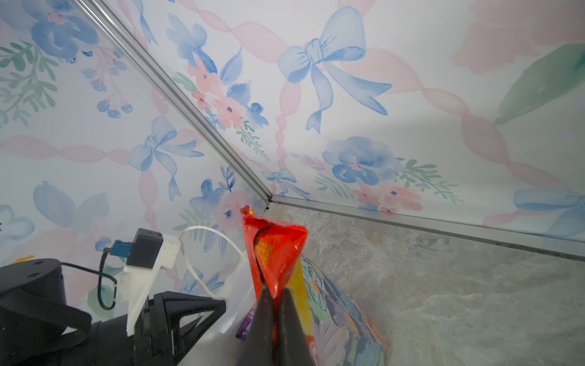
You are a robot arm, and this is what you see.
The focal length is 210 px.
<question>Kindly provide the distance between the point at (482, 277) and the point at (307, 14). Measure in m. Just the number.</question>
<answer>0.465</answer>
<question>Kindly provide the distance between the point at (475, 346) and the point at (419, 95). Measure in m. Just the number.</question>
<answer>0.346</answer>
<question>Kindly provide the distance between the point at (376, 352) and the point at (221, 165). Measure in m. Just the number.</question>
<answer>0.575</answer>
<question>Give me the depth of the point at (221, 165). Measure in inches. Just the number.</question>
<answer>26.5</answer>
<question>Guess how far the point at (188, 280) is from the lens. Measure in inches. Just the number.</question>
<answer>23.9</answer>
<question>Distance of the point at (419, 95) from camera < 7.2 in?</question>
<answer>No.</answer>
